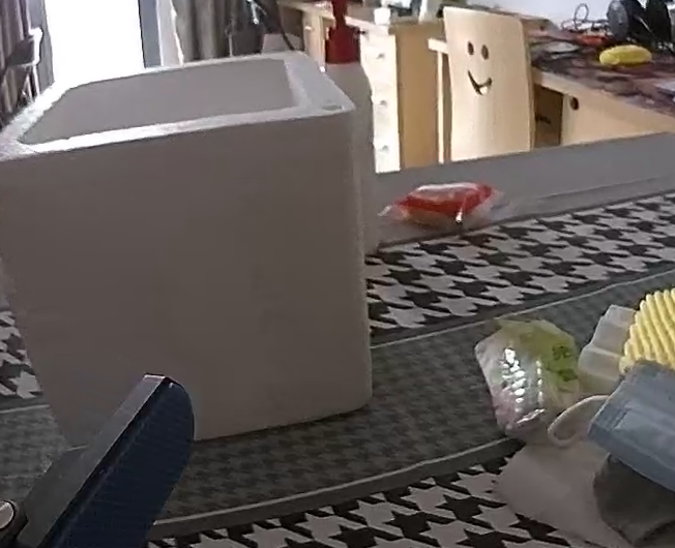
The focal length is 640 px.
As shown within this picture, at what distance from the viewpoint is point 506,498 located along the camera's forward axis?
26.5cm

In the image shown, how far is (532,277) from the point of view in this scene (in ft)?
1.442

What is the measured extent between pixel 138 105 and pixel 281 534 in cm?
26.6

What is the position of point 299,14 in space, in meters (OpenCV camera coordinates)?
(-0.229, -1.332, 3.131)

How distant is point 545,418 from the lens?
0.936 feet

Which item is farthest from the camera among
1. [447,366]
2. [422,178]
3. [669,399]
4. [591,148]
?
[591,148]

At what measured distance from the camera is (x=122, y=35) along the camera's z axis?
355.0 centimetres

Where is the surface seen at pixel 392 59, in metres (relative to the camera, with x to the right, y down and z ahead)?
(0.162, -0.663, 1.896)

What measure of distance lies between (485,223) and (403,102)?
4.896 ft

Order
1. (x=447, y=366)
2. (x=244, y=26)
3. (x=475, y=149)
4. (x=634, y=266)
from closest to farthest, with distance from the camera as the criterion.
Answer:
(x=447, y=366)
(x=634, y=266)
(x=475, y=149)
(x=244, y=26)

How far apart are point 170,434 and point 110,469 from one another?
0.058 feet

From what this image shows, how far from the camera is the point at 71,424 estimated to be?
300 millimetres

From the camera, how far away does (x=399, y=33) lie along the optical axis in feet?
5.971

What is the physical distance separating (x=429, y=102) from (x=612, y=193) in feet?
4.768

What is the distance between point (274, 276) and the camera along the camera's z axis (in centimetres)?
28.3

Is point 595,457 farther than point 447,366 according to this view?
No

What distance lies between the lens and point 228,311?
286 mm

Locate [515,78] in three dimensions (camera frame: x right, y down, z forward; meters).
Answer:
(0.341, -0.381, 1.167)

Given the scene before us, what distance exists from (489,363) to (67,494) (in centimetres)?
29.0

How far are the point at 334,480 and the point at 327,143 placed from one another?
0.153 metres

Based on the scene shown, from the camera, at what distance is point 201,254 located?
0.890 ft

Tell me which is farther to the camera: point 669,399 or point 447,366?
point 447,366

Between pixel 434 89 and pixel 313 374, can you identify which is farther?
pixel 434 89
